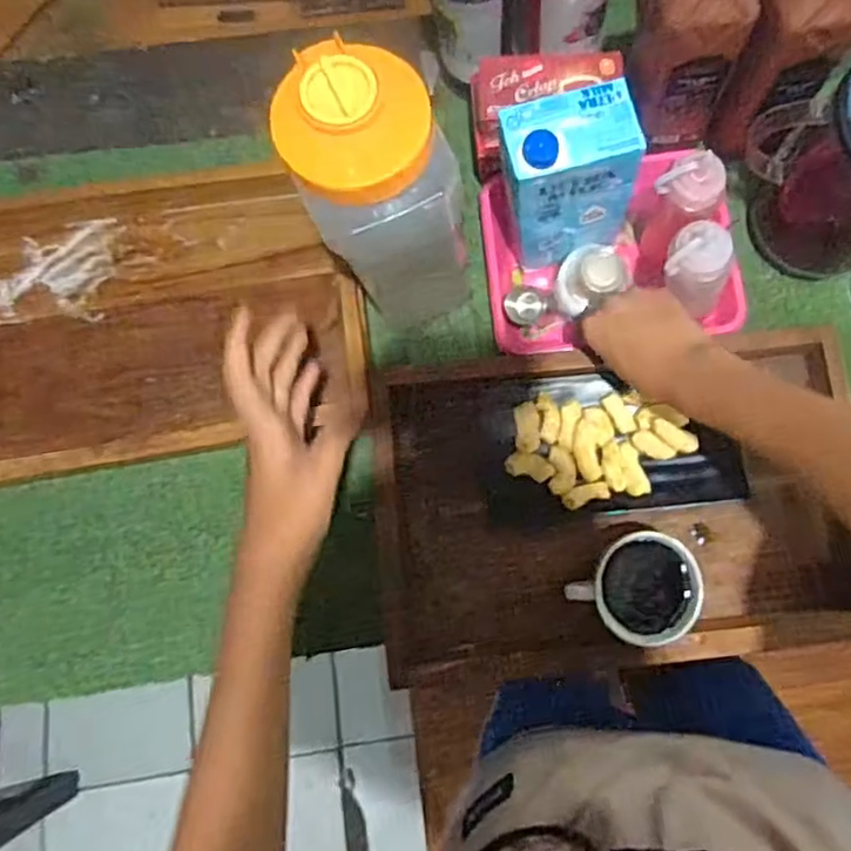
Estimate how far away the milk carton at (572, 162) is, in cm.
57.4
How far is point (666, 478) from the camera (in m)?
0.60
